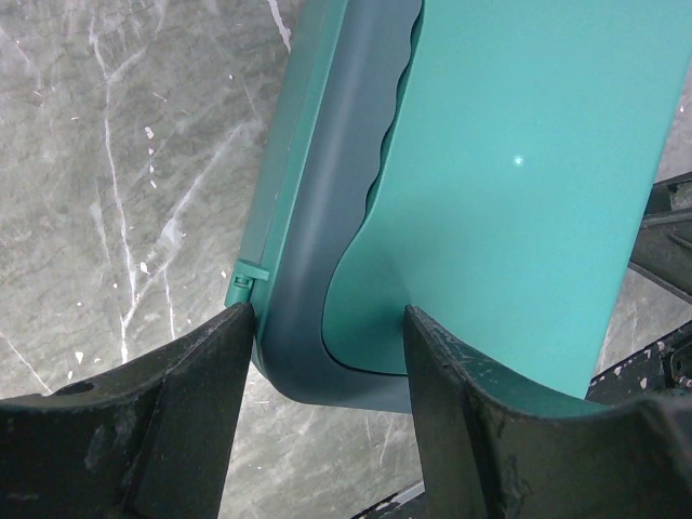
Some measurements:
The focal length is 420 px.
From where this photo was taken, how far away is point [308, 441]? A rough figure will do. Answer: 32 cm.
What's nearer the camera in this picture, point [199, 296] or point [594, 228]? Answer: Point [594, 228].
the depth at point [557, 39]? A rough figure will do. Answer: 15 cm.
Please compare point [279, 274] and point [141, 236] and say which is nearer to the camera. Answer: Point [279, 274].
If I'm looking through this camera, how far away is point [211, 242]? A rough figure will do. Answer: 27 cm.
